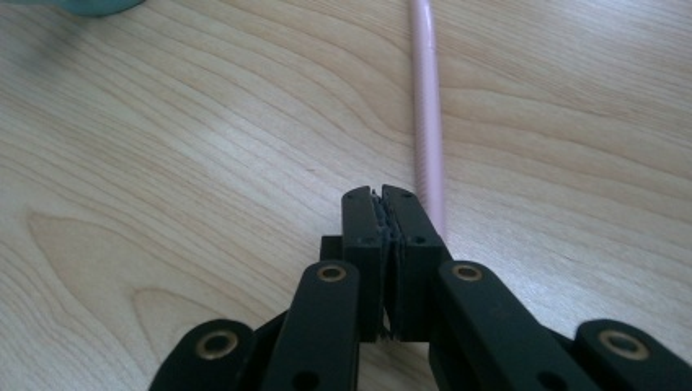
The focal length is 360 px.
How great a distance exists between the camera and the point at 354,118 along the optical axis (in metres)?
0.133

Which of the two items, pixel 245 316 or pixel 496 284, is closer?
pixel 496 284

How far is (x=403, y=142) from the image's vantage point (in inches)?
5.00

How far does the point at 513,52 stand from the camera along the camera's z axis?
0.136 m

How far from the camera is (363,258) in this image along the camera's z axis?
73 millimetres

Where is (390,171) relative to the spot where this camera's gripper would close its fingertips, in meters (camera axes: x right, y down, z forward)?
(0.007, -0.015, 0.011)

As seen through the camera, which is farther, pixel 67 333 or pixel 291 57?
pixel 291 57

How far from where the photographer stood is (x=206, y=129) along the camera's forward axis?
139 millimetres

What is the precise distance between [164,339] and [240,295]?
27 mm

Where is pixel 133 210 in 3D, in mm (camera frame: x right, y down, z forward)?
(-78, 6, 129)

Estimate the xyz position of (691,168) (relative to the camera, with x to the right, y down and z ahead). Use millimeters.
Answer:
(110, -8, 112)

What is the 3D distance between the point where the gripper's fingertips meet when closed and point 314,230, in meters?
0.021

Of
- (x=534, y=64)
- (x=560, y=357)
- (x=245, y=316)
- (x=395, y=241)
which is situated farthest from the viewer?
(x=534, y=64)

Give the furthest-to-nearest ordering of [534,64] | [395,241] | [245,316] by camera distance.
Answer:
[534,64], [245,316], [395,241]

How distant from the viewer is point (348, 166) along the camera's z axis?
0.413 ft

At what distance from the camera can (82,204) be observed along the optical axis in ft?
0.435

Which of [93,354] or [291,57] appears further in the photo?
[291,57]

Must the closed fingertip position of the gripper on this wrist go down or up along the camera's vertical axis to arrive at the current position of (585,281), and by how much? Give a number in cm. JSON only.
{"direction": "down", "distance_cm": 1.9}

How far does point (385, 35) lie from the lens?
0.482 ft

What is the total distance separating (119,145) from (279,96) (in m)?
0.067

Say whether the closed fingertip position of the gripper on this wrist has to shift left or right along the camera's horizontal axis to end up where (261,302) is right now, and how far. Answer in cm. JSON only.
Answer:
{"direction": "left", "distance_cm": 3.5}

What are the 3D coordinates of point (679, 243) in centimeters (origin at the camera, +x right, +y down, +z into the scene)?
(9.9, 1.4, 10.5)

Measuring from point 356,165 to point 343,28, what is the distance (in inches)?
2.59

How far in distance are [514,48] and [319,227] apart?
0.103 metres

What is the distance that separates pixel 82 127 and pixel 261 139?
3.12 inches

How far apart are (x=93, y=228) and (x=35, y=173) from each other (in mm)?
41

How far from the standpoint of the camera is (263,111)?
13.9 cm
